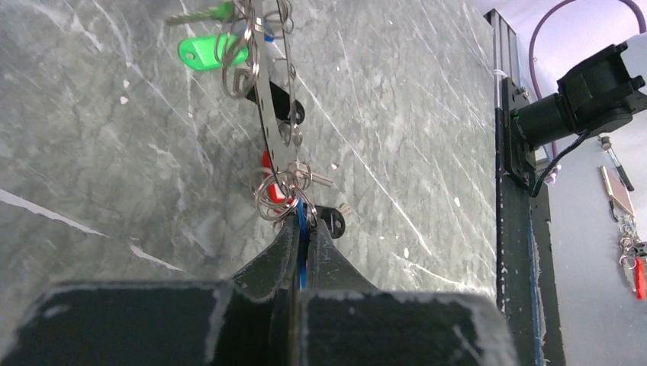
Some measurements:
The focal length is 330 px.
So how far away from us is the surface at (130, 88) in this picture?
18.4 centimetres.
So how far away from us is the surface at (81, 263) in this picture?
14.8 centimetres.
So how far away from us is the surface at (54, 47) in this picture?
16.8 centimetres.
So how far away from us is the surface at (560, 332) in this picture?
38.0 centimetres.
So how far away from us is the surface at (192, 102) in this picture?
20.4 centimetres.
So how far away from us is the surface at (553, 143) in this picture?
56.7 centimetres.
